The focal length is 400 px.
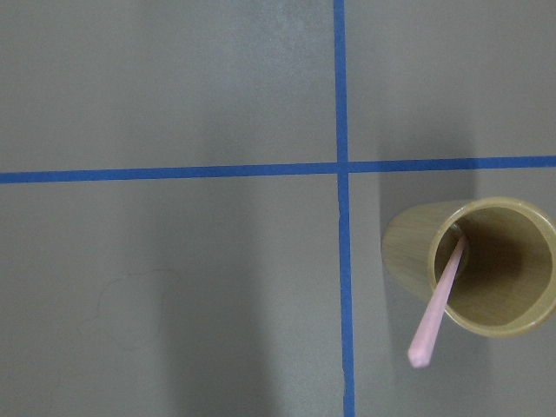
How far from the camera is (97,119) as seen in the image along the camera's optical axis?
1.218ft

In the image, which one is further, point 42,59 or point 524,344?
point 42,59

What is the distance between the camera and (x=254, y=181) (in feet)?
1.19

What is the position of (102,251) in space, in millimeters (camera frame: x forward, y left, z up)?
(368, 162, -41)

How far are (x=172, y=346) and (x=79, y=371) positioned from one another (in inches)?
3.52

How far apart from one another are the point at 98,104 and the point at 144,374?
0.25 meters

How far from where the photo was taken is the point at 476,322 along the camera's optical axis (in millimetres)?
239

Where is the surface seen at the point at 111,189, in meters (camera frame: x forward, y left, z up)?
(0.369, 0.154, 0.016)

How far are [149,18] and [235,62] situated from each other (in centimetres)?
9.1

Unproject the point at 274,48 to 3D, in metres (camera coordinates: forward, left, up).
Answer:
(0.365, 0.004, 0.145)

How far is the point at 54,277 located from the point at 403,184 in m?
0.33

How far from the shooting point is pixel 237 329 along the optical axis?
0.36 metres

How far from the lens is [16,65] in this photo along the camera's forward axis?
0.38 metres

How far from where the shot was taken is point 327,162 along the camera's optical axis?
360mm

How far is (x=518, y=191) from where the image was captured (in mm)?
352

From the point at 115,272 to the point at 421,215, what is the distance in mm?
269

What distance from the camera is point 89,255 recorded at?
36.8 cm

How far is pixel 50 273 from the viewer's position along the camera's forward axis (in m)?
0.37

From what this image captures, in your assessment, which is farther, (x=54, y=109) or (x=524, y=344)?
(x=54, y=109)

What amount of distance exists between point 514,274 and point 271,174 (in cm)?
20.4
